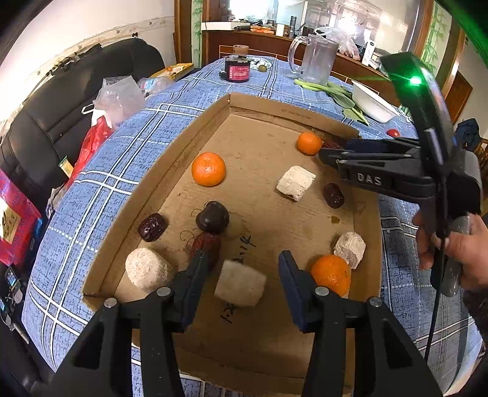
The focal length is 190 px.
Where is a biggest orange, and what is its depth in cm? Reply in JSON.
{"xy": [209, 165], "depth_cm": 16.7}
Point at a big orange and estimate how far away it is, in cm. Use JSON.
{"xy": [309, 143], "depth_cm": 20.9}
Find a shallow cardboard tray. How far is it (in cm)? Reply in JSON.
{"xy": [253, 350], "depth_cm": 10.7}
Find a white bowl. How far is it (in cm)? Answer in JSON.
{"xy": [368, 101], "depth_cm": 30.4}
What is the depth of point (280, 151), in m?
0.223
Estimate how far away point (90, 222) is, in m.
0.144
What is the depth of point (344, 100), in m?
0.346
